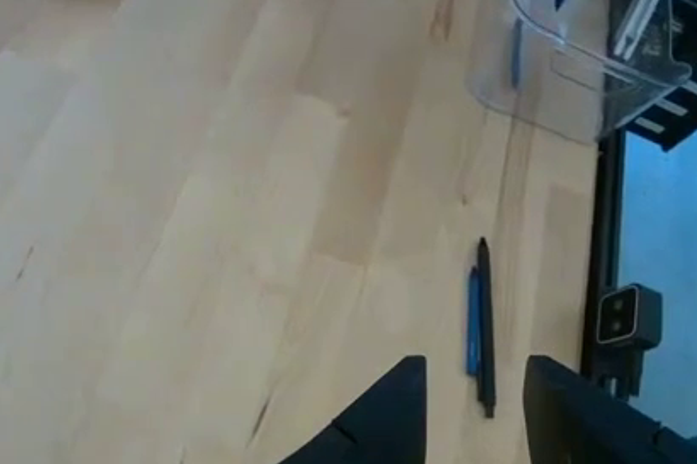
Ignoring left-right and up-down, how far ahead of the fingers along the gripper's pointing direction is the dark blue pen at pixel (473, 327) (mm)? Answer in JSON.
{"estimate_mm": 296}

